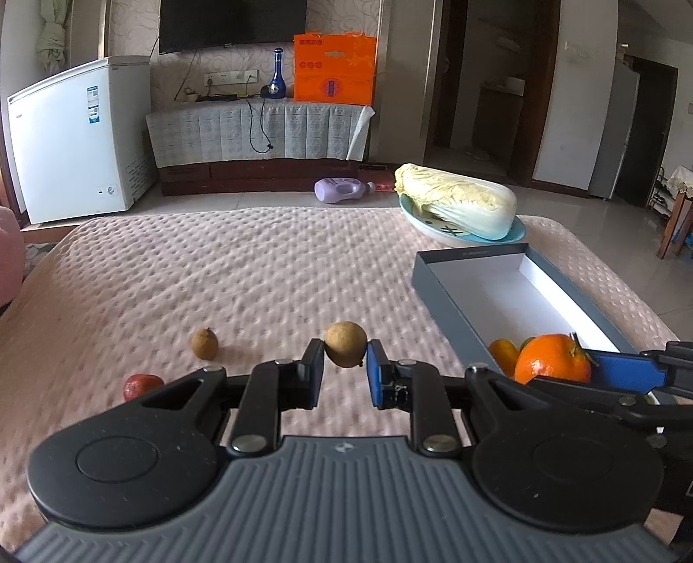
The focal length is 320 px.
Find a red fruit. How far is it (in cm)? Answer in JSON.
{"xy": [138, 383], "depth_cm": 19.0}
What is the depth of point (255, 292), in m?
0.33
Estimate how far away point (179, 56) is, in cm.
150.4
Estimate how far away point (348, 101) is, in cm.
151.4
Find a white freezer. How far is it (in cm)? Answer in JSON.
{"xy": [99, 126], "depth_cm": 113.8}
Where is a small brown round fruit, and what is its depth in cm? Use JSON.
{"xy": [345, 339], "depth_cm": 15.3}
